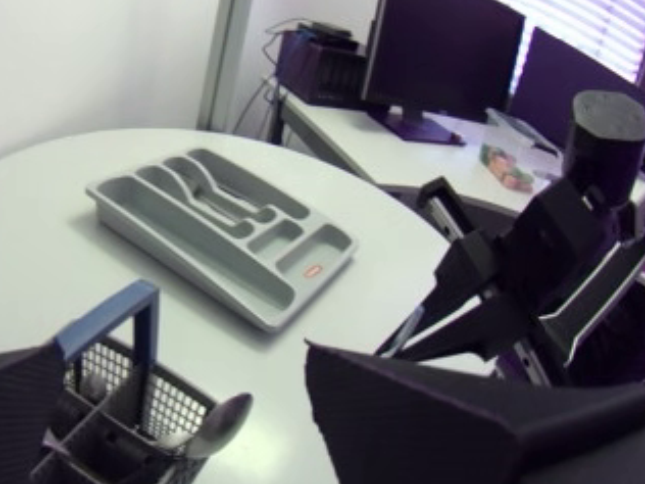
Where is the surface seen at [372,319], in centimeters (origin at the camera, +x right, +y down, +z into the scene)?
(7.7, 11.3, 67.9)

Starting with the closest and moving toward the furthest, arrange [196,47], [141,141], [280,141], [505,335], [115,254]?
1. [505,335]
2. [115,254]
3. [141,141]
4. [196,47]
5. [280,141]

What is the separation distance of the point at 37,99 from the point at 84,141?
13.7 centimetres

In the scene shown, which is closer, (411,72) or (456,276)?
(456,276)

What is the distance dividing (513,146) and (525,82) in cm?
36.1

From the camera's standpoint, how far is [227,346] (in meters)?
0.545

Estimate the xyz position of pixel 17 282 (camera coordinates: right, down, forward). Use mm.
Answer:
(-385, 55, 496)

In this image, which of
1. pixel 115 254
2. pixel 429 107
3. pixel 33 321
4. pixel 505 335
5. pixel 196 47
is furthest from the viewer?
pixel 429 107

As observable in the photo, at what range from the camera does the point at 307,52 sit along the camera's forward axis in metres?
1.402

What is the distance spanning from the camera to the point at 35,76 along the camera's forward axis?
2.411ft

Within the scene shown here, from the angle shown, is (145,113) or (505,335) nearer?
(505,335)

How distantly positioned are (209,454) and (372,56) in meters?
1.206

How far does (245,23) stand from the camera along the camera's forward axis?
96.3 cm

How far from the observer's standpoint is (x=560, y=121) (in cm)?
156.5

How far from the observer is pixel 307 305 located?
25.87 inches

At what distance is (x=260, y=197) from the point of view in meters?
0.825

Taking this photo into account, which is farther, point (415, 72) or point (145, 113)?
point (415, 72)

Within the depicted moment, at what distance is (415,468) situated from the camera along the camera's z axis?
6.8 cm

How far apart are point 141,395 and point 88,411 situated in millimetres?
65

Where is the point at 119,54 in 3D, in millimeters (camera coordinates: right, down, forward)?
(-457, -451, 952)

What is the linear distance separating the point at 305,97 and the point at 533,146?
755 mm

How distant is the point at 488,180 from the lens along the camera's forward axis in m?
1.429

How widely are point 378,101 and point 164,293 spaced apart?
98.2cm
